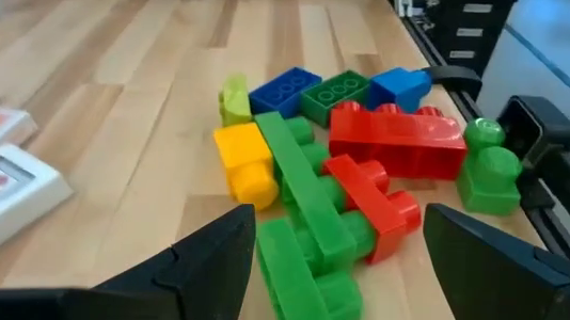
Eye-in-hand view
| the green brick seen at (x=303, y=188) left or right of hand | Left |
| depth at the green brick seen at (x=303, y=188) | 20.4 cm |
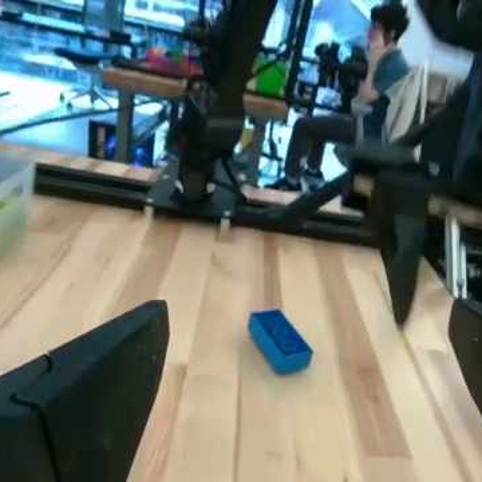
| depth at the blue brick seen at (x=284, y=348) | 37.4 cm |
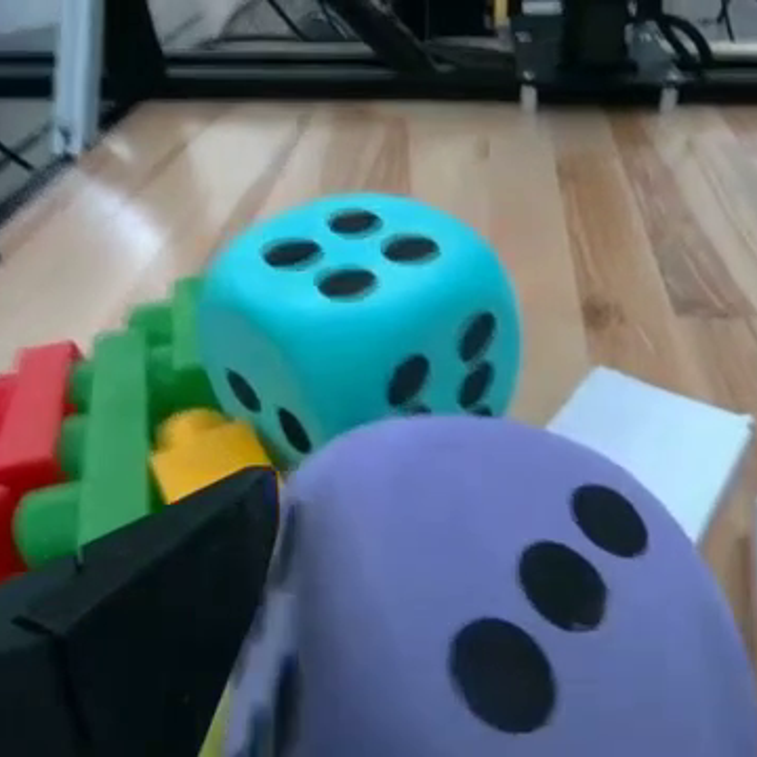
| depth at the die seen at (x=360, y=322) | 18.2 cm |
